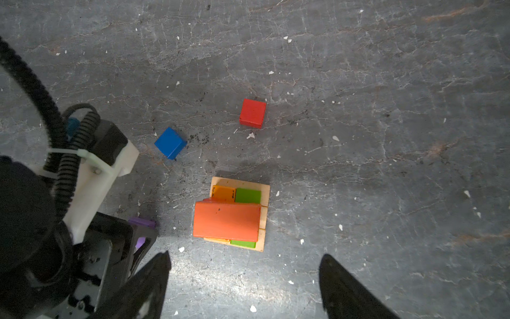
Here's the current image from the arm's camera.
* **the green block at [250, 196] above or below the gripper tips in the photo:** Above
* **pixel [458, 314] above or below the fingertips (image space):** Below
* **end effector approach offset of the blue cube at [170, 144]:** 6 inches
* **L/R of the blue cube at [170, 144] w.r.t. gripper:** Left
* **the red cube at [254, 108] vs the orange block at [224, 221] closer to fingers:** The orange block
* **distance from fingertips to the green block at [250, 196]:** 4 inches
